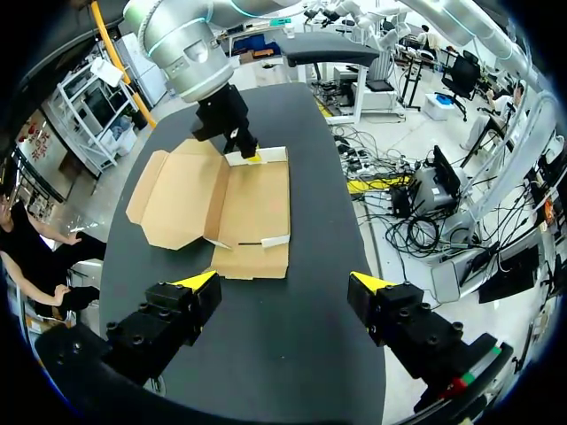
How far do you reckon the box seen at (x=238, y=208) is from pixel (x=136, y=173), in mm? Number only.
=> 455
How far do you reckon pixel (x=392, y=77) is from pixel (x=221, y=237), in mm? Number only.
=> 2321
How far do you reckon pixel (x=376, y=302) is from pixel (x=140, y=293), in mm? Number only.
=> 450
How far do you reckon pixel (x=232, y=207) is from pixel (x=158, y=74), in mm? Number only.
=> 4546
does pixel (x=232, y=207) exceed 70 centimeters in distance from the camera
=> No.
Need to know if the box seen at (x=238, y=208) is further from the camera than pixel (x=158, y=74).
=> No.
